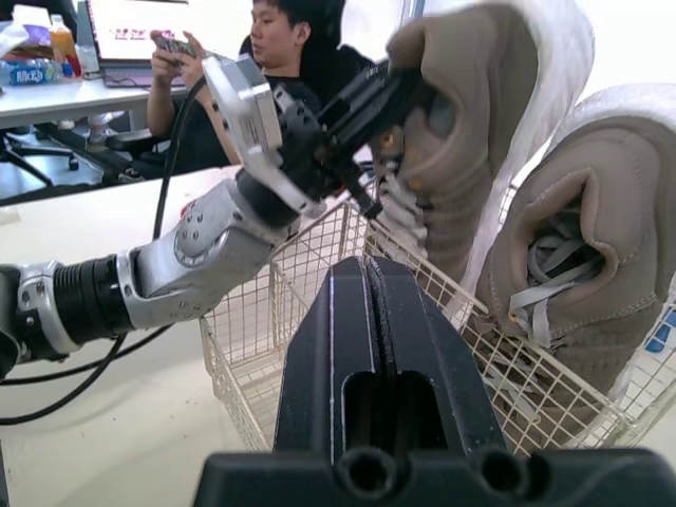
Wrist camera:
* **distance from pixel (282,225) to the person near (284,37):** 91.7 cm.
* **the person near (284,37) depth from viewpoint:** 103.5 cm.
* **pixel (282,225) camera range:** 28.3 cm.
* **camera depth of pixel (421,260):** 30.3 cm.
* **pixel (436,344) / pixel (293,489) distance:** 3.2 cm.
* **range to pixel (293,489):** 4.7 cm.
